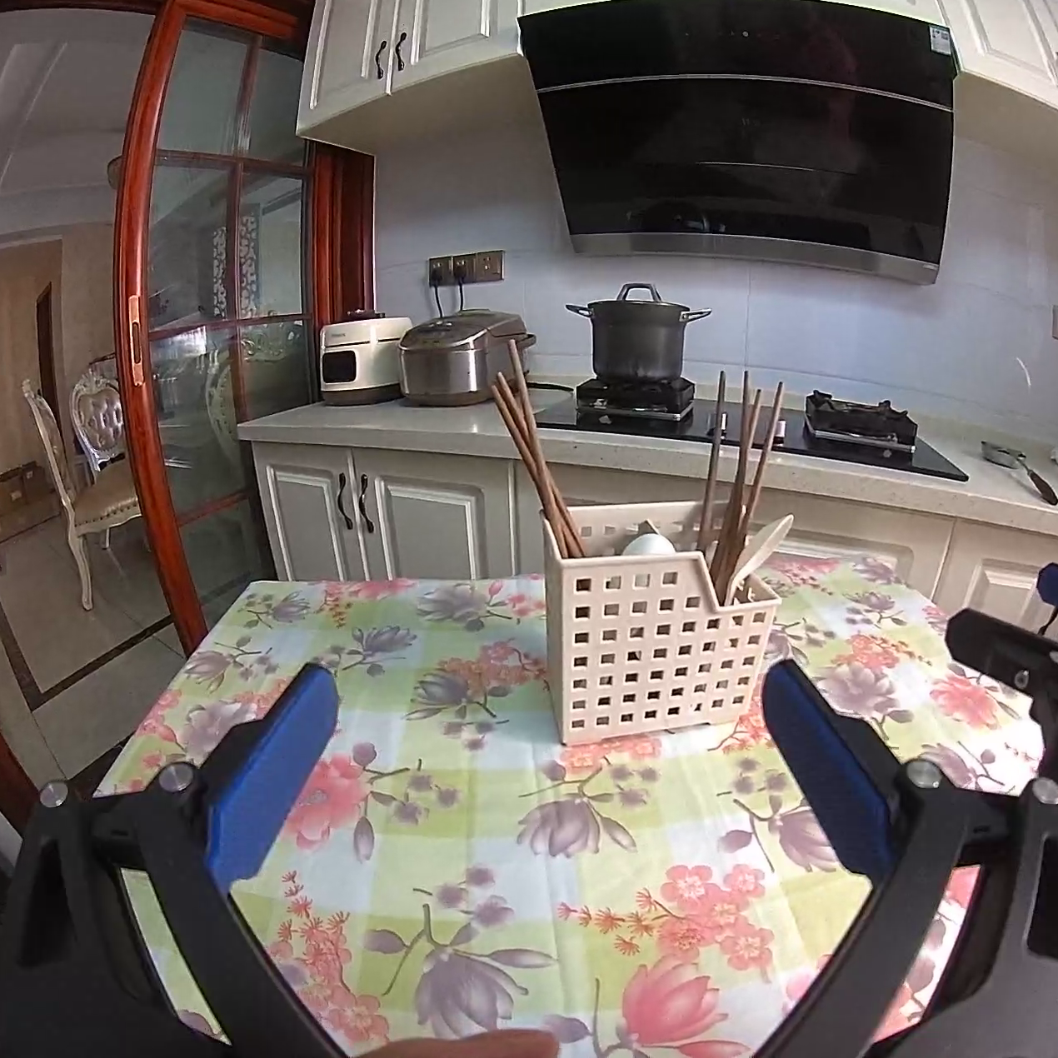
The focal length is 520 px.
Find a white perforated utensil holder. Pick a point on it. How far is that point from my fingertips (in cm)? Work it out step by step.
Where the fingertips would meet: at (549, 657), depth ≈ 13.1 cm
White perforated utensil holder: at (646, 650), depth ≈ 30.8 cm
Ahead = object depth − fingertip depth = 30.8 − 13.1 = 17.7 cm
Right of the fingertips ≈ 6.0 cm
Down from the fingertips ≈ 4.3 cm
Distance = √(ahead² + right² + down²) = √(17.7² + 6.0² + 4.3²) = 19.2 cm
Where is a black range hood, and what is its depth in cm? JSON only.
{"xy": [707, 123], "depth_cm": 79.5}
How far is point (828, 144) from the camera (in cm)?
72.5
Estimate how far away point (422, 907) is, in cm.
21.3
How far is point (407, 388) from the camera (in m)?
1.148
